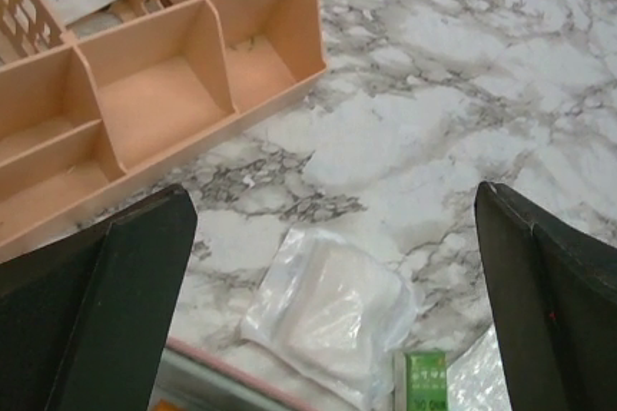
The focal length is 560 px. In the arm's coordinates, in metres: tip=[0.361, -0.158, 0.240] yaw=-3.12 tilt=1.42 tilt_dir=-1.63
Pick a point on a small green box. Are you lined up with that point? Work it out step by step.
Small green box: pixel (427, 398)
Spot straight below the gripper: (163, 333)
Offset right in the image: about 0.165 m
Offset up in the image: about -0.031 m
Image right, in the arm's axes = (cos(yaw), sin(yaw)) = (cos(-3.12), sin(-3.12)) = (-1.000, -0.022)
Image up, in the arm's axes = (-sin(yaw), cos(yaw)) = (0.022, -1.000)
Move = offset right * image right + offset up * image up = 0.165 * (-1.000, -0.022) + (-0.031) * (0.022, -1.000) = (-0.166, 0.027) m
Target = tip + move = (0.361, -0.158) + (-0.166, 0.027) = (0.195, -0.131) m
Length of the move = sqrt((-0.166)^2 + 0.027^2) = 0.168 m
Lined up (within 0.02 m)? 0.168 >= 0.02, so no
